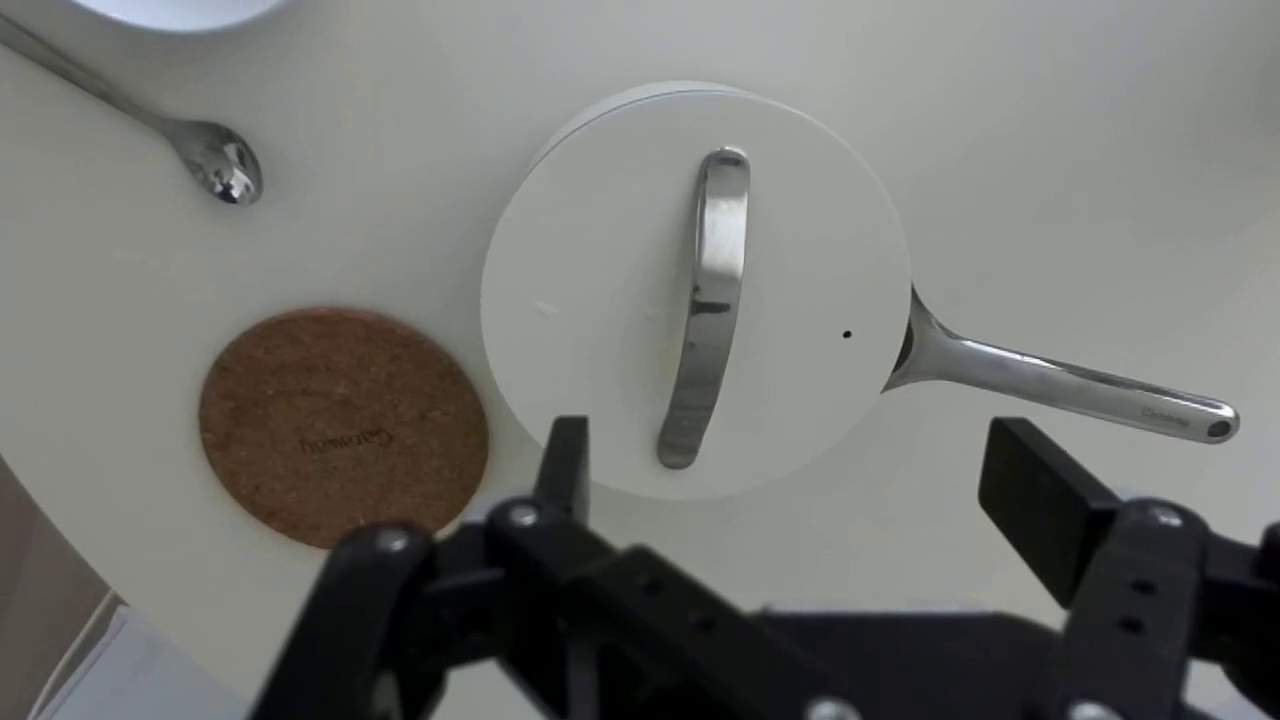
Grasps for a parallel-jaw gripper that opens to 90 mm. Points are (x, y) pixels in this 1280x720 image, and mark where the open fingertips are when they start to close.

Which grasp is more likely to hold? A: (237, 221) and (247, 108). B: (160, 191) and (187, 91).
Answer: A

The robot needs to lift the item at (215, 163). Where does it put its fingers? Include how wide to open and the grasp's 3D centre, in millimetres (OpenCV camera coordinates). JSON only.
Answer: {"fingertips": [[221, 212], [236, 110]], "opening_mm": 59, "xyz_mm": [-233, -111, 410]}

